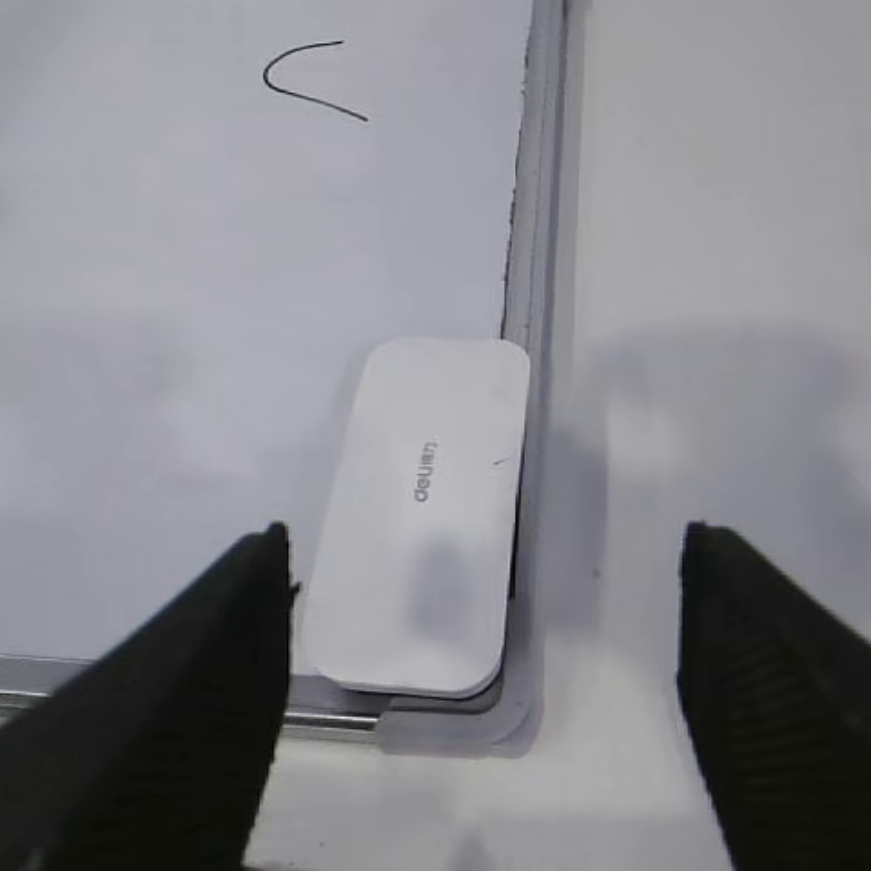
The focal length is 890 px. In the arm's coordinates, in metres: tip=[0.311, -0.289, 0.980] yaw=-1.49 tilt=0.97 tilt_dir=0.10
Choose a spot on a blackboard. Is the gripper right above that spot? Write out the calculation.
Blackboard: at (126, 273)
Where the gripper would land: (487, 790)
Error right in the picture: about -0.153 m
Error up in the picture: about 0.211 m
Picture right, in the arm's axes = (cos(yaw), sin(yaw)) = (cos(-1.49), sin(-1.49)) = (0.081, -0.997)
Picture up, in the arm's axes = (-sin(yaw), cos(yaw)) = (0.997, 0.081)
Move = error right * picture right + error up * picture up = -0.153 * (0.081, -0.997) + 0.211 * (0.997, 0.081) = (0.198, 0.170) m
Goal = tip + move = (0.311, -0.289) + (0.198, 0.170) = (0.509, -0.119) m
Length of the move = sqrt(0.198^2 + 0.170^2) = 0.261 m
Lined up (within 0.02 m)? 0.261 >= 0.02, so no
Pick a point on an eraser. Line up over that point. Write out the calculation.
Eraser: at (420, 539)
Where the gripper would land: (487, 790)
Error right in the picture: about -0.021 m
Error up in the picture: about 0.069 m
Picture right, in the arm's axes = (cos(yaw), sin(yaw)) = (cos(-1.49), sin(-1.49)) = (0.081, -0.997)
Picture up, in the arm's axes = (-sin(yaw), cos(yaw)) = (0.997, 0.081)
Move = error right * picture right + error up * picture up = -0.021 * (0.081, -0.997) + 0.069 * (0.997, 0.081) = (0.067, 0.027) m
Goal = tip + move = (0.311, -0.289) + (0.067, 0.027) = (0.378, -0.262) m
Length of the move = sqrt(0.067^2 + 0.027^2) = 0.072 m
Lined up before the move (within 0.02 m)? 0.072 >= 0.02, so no
